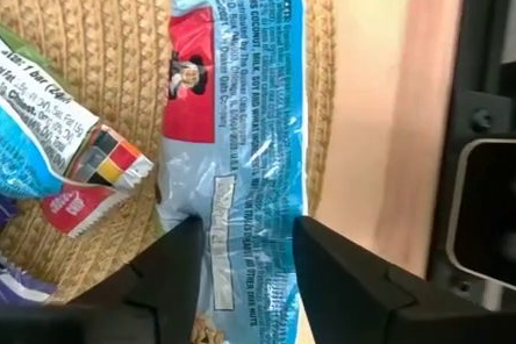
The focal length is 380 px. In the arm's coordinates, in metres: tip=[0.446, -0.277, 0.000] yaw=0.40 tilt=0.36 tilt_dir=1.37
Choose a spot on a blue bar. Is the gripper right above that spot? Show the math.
Blue bar: pixel (235, 167)
Going straight down, the gripper lands at: (248, 235)
Offset right in the image ≈ -0.008 m
Offset up in the image ≈ 0.021 m
Image right, in the arm's axes = (cos(yaw), sin(yaw)) = (cos(0.40), sin(0.40)) = (0.921, 0.389)
Image up, in the arm's axes = (-sin(yaw), cos(yaw)) = (-0.389, 0.921)
Move = offset right × image right + offset up × image up = -0.008 × (0.921, 0.389) + 0.021 × (-0.389, 0.921) = (-0.016, 0.016) m
Target = tip + move = (0.446, -0.277) + (-0.016, 0.016) = (0.430, -0.261) m
Length of the move = √((-0.016)² + 0.016²) = 0.023 m
Lined up (within 0.02 m)? 0.023 ≥ 0.02, so no
